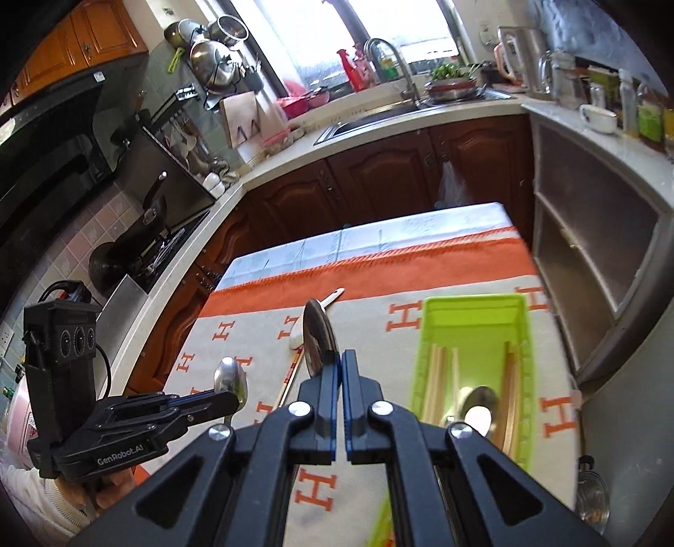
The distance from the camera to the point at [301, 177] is 86.6 cm.
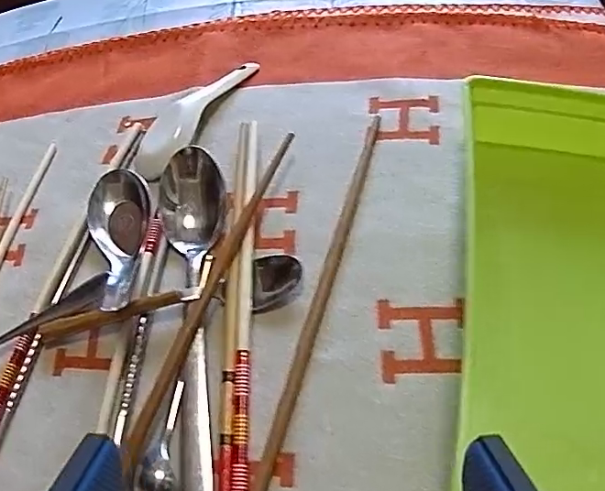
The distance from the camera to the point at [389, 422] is 24.3 cm.
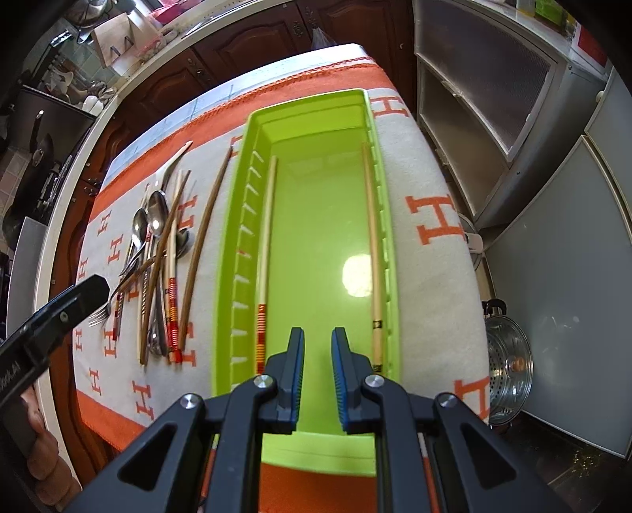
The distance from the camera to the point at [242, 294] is 17.7 cm.
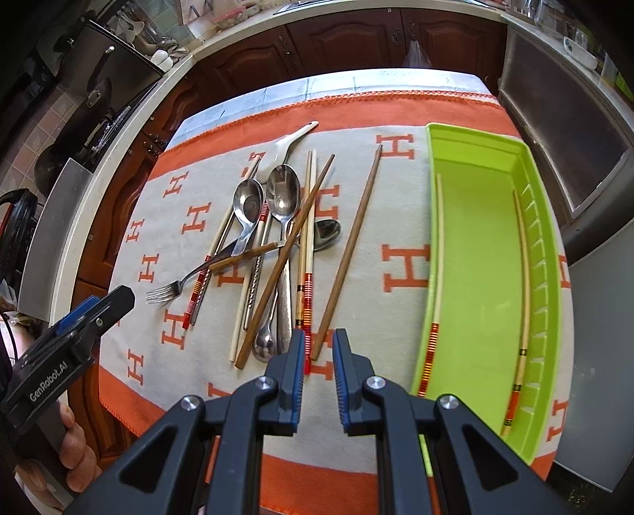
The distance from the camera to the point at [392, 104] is 27.1 cm.
